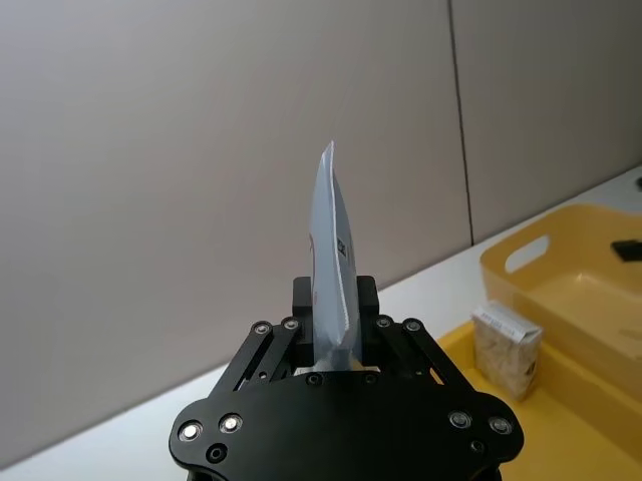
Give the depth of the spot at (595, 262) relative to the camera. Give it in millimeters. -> 545
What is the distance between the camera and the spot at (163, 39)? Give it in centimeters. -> 39.2
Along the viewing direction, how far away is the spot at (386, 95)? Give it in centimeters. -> 51.1
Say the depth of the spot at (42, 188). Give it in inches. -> 15.4
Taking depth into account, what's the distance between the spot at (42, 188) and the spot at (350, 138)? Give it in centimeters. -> 35.2
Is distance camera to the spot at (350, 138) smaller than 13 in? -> no
